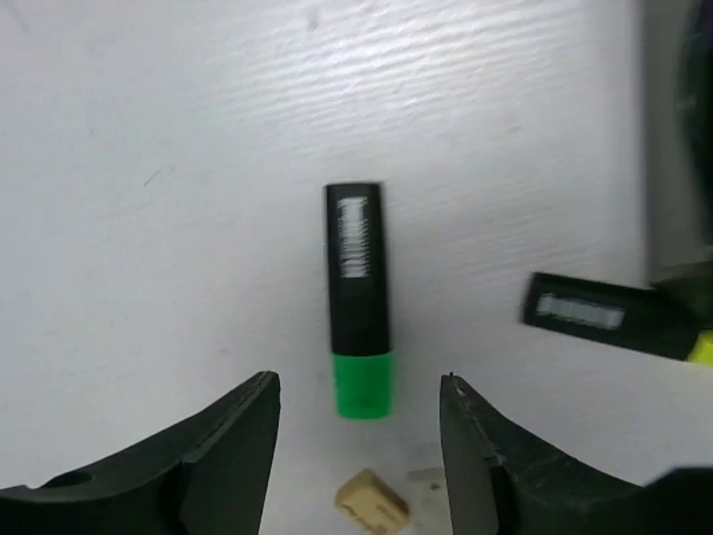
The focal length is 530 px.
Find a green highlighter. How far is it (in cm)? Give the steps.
Pixel: (361, 315)
Edges: (352, 184), (365, 418)
Span in the image = sqrt((365 - 352)**2 + (418 - 184)**2) = 234 px
Physical span ~ 10.3 cm
Distance from the camera = focal length * physical span / span in the image = 530 * 10.3 / 234 = 23.3 cm
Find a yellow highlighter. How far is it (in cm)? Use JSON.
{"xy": [627, 318], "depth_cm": 21.9}
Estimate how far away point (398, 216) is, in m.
0.23
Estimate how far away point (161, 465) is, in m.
0.08
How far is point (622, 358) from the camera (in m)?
0.24
